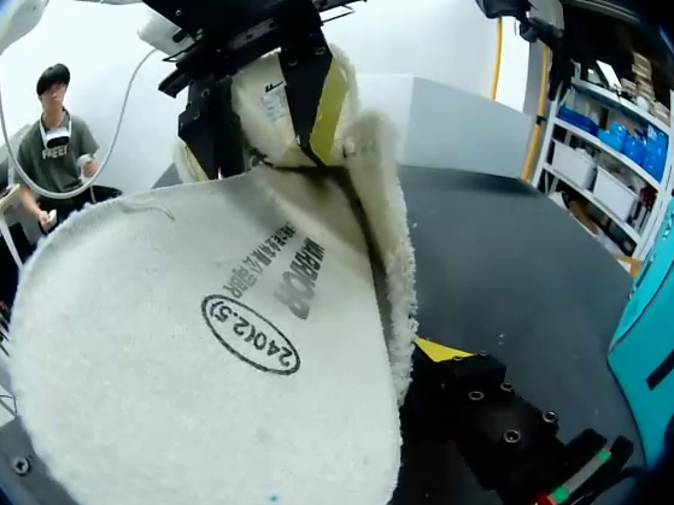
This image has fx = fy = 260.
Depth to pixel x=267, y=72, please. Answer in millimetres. About 97 mm from the camera.
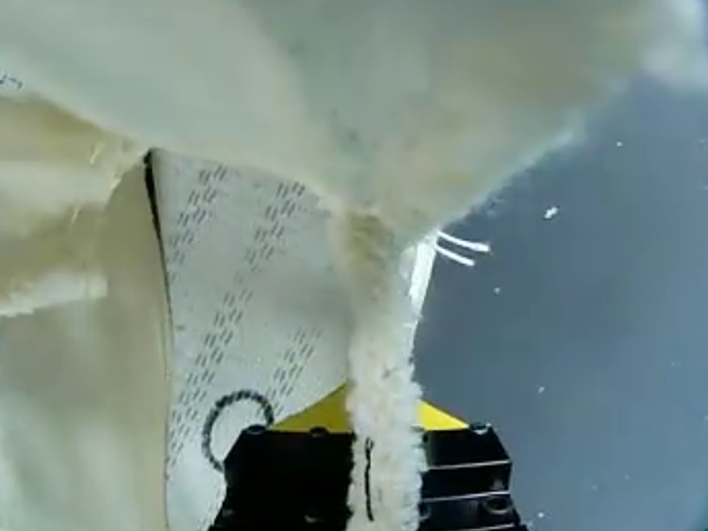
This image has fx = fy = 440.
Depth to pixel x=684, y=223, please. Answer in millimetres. About 140 mm from the camera.
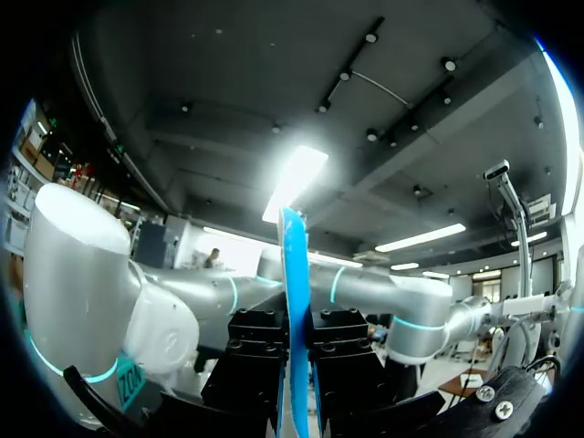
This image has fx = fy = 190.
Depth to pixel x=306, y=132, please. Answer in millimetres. About 2116 mm from the camera.
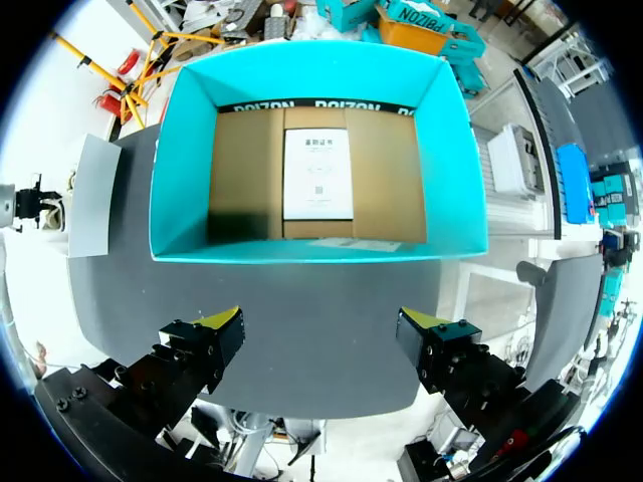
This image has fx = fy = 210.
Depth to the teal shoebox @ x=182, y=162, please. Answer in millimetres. About 248 mm from the camera.
